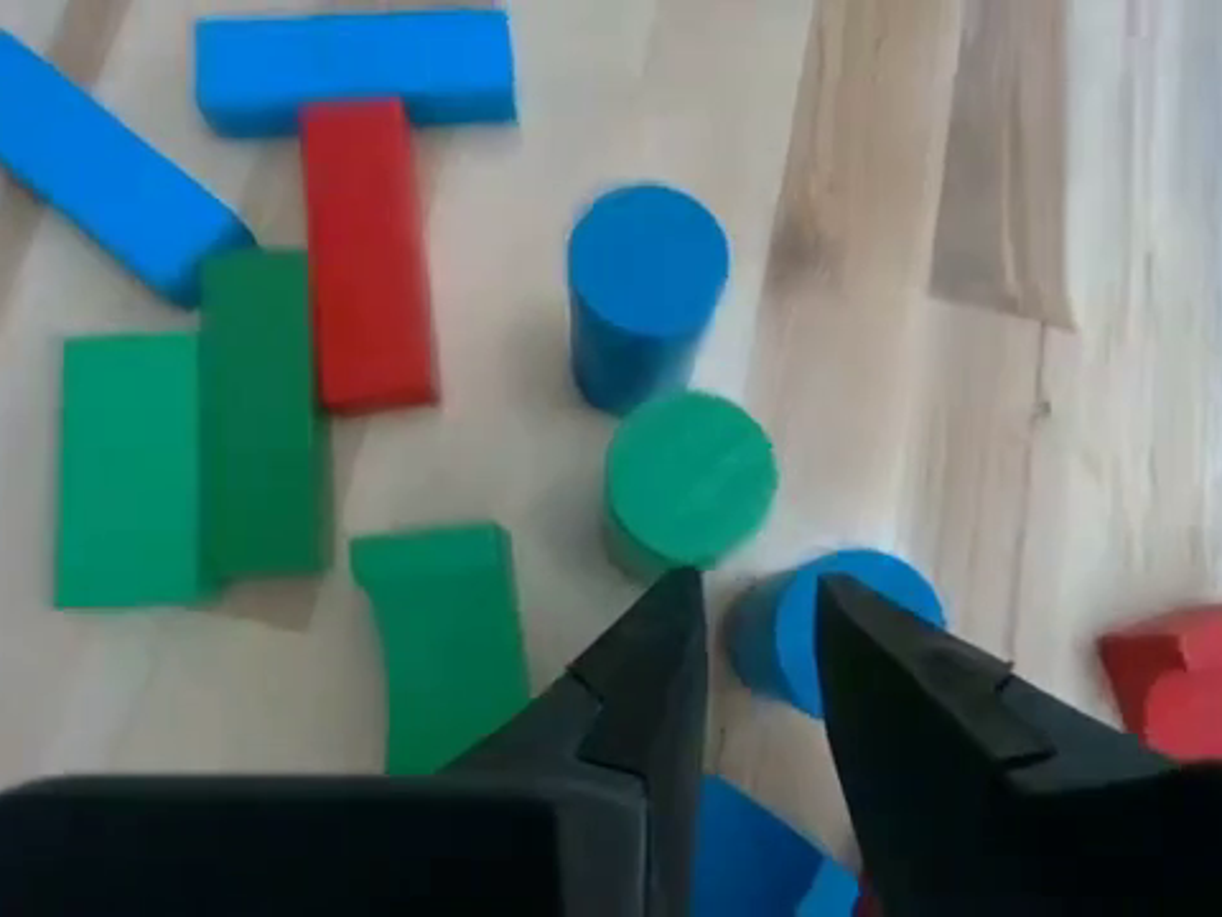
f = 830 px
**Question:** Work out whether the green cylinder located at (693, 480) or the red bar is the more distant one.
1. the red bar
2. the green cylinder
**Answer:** 1

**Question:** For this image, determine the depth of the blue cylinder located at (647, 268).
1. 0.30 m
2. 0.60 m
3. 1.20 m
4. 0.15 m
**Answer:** 4

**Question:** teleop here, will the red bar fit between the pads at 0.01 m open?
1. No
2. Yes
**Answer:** 1

